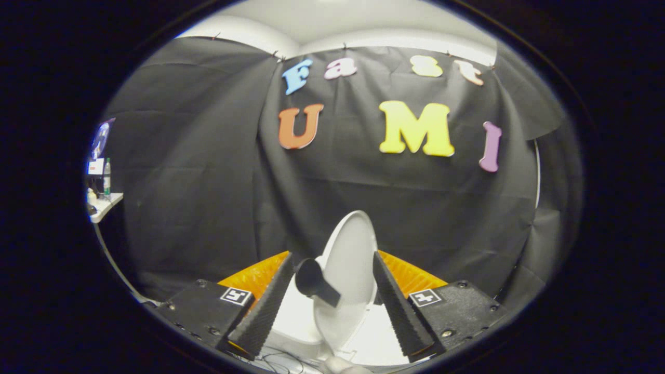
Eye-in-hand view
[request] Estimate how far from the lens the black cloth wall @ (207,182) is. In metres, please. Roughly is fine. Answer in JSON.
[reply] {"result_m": 0.88}
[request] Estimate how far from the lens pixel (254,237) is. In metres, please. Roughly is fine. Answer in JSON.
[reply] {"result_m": 1.18}
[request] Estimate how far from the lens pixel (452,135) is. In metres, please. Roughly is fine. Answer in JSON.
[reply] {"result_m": 0.71}
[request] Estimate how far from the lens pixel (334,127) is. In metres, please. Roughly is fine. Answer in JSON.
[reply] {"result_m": 0.95}
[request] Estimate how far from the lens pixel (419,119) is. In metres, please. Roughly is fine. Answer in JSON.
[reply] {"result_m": 0.77}
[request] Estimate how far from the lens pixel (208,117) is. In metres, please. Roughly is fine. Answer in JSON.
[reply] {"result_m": 0.78}
